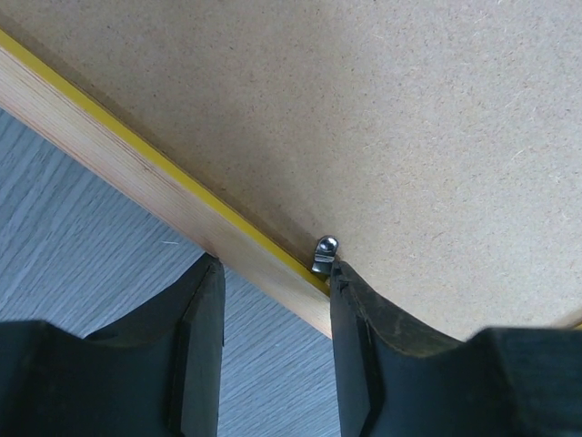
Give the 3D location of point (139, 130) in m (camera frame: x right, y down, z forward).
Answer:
(-0.048, -0.028, 0.124)

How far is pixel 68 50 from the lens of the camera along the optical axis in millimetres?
110

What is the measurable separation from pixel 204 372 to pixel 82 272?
92 mm

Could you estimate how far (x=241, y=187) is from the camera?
137mm

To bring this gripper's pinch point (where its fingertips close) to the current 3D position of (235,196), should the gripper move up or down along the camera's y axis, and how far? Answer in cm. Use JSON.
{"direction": "up", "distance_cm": 2.7}

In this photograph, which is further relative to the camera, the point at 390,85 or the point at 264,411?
the point at 264,411

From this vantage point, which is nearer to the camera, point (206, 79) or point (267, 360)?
point (206, 79)

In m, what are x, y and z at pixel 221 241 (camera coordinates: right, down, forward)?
(-0.025, 0.008, 0.139)

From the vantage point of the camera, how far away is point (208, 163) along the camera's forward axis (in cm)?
13.2

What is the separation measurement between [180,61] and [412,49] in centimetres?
6.9

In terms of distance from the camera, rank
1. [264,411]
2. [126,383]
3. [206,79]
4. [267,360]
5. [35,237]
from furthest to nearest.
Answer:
1. [264,411]
2. [267,360]
3. [35,237]
4. [206,79]
5. [126,383]

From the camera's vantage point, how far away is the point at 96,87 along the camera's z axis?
11.6cm

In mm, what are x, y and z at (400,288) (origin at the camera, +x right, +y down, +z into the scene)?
(47, 30, 168)

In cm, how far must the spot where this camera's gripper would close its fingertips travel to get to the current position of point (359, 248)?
3.2

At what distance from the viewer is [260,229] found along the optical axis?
14.7 centimetres

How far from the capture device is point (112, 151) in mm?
117

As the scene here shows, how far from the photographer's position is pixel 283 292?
0.509 ft

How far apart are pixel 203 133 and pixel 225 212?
0.027 metres

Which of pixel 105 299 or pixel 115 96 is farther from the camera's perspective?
pixel 105 299

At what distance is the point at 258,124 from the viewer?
12.6 cm

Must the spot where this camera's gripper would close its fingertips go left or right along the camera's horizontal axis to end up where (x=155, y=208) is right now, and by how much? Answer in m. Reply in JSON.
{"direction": "left", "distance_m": 0.041}

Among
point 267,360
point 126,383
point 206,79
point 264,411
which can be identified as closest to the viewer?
point 126,383

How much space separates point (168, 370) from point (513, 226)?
0.462ft

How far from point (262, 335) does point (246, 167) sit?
88mm

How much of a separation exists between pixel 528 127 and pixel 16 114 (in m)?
0.162

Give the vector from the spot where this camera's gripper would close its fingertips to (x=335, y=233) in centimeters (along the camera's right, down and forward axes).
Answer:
(2.1, -1.3, 0.2)

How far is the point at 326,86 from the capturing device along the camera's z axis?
0.398ft
